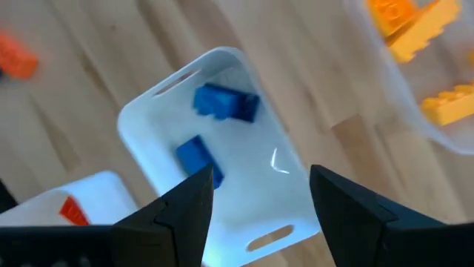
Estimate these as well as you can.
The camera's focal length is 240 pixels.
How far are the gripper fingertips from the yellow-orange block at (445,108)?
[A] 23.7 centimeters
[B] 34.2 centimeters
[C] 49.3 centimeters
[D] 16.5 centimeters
[A]
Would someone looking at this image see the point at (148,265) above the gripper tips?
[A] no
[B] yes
[A]
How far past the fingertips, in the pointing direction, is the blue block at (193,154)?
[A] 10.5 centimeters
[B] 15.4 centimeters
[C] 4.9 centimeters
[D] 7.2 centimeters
[B]
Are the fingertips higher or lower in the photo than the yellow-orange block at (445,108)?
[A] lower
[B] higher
[A]
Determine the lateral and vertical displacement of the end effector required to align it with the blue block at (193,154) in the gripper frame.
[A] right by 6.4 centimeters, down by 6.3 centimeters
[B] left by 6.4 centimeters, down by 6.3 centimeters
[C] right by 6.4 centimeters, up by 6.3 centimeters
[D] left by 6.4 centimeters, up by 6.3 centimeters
[B]
